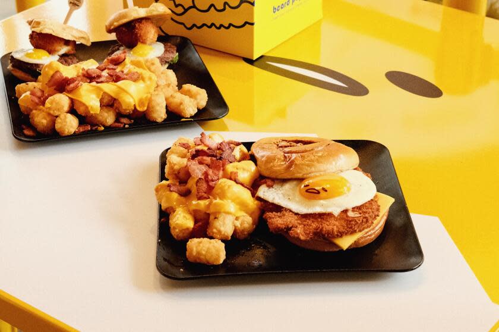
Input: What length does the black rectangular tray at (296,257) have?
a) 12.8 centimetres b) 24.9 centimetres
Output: b)
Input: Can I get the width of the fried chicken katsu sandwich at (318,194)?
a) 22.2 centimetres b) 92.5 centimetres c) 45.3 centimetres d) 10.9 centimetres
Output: d)
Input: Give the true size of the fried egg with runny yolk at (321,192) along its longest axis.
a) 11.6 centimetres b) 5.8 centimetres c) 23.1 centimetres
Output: a)
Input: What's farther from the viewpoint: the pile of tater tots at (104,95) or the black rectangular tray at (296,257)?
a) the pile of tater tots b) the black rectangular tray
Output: a)
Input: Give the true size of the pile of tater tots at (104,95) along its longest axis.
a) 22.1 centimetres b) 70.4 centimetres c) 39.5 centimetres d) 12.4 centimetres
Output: a)
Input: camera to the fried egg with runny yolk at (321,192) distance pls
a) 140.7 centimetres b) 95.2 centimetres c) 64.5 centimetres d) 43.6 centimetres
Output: b)
